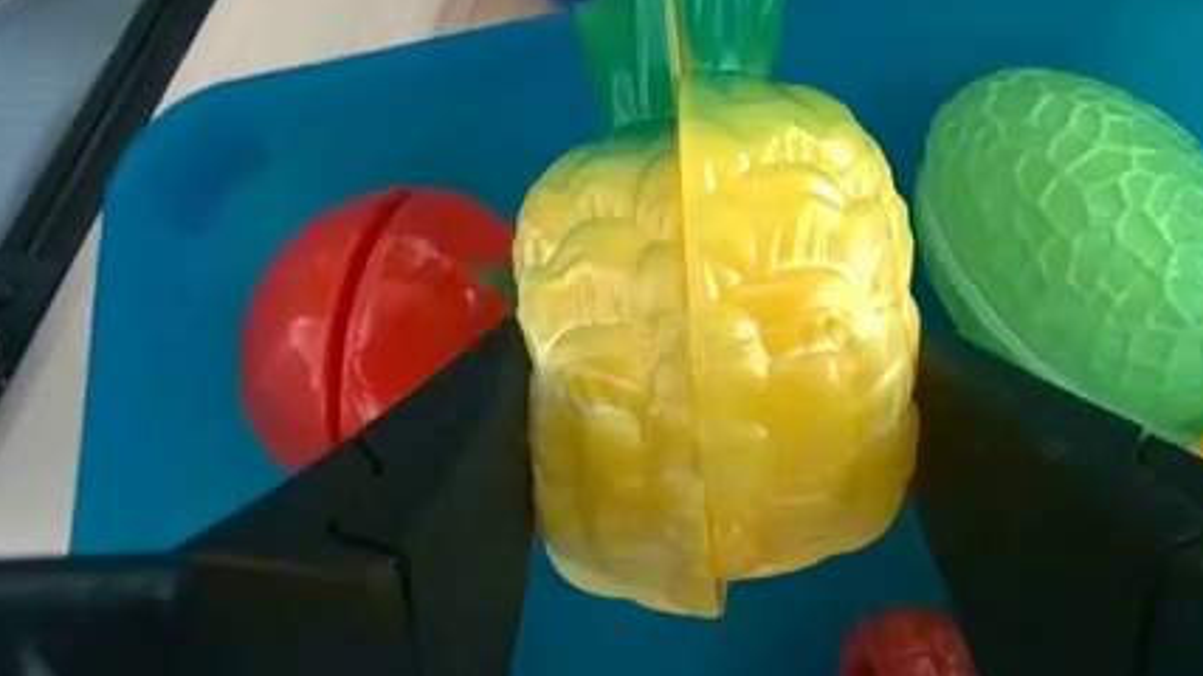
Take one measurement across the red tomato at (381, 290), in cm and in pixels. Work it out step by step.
True size ≈ 4.8 cm
Edge pixels: (242, 395), (487, 211)
Apparent size = sqrt((487 - 242)^2 + (395 - 211)^2) = 306 px
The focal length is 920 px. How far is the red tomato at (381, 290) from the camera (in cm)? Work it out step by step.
Depth = focal length * true size / apparent size = 920 * 4.8 / 306 = 14.4 cm
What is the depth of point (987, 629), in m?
0.084
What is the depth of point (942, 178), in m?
0.156
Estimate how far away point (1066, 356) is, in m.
0.139
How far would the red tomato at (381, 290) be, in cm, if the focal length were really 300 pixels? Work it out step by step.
Depth = focal length * true size / apparent size = 300 * 4.8 / 306 = 4.7 cm
